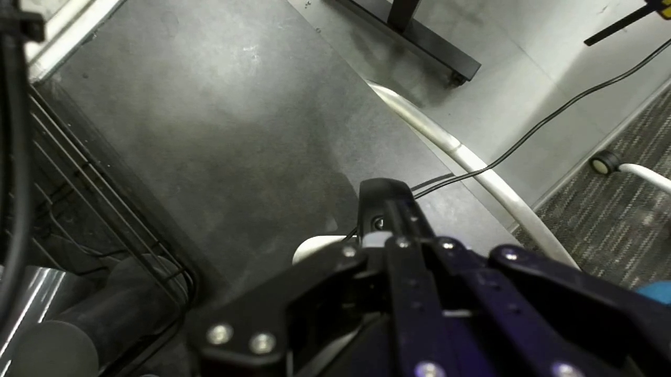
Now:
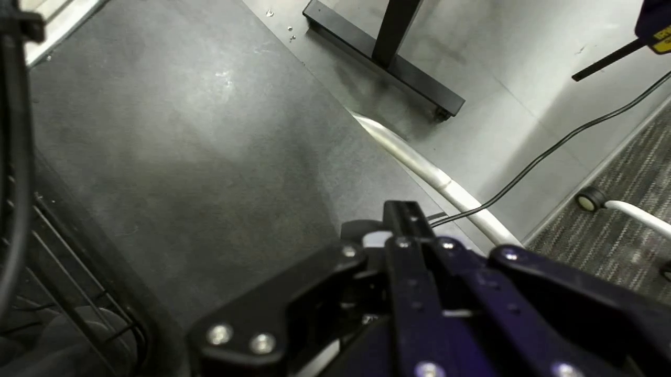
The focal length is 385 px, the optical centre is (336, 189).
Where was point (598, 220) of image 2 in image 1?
[612, 183]
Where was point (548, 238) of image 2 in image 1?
[560, 201]
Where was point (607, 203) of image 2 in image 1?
[621, 166]
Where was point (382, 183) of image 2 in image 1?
[396, 147]
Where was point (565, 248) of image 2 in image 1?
[577, 210]
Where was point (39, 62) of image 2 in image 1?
[85, 41]
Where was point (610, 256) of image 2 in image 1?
[622, 219]
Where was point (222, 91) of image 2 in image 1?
[250, 65]
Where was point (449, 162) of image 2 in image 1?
[464, 127]
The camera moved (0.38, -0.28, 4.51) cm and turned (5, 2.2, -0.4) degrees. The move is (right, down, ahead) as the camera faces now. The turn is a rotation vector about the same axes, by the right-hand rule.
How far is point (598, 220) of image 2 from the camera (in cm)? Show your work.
Same point in image 1: (612, 183)
Lens distortion: small
With the camera's turn undone = (612, 183) rotated by (-5, -2.2, 0.4) degrees = (591, 218)
Disparity in x = 591 - 598 = -7 px, too small to triangulate
Depth ≈ 134.7 cm
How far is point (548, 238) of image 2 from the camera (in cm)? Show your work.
Same point in image 1: (560, 201)
Lens distortion: small
With the camera's turn undone = (560, 201) rotated by (-5, -2.2, 0.4) degrees = (542, 236)
Disparity in x = 542 - 548 = -6 px, too small to triangulate
Depth ≈ 133.8 cm
